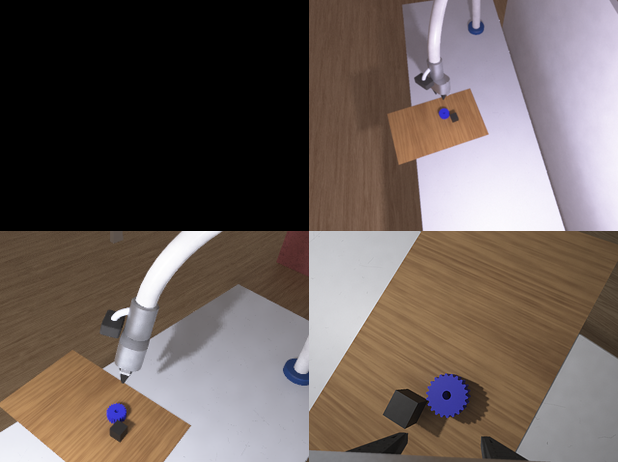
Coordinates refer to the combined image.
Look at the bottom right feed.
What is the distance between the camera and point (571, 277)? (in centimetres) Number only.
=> 23.3
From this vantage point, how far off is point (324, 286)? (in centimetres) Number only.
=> 29.8
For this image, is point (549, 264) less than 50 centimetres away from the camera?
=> Yes
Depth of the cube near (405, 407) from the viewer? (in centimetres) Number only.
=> 21.0
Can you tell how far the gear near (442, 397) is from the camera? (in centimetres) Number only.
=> 21.4
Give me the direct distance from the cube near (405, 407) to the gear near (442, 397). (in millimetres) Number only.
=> 41
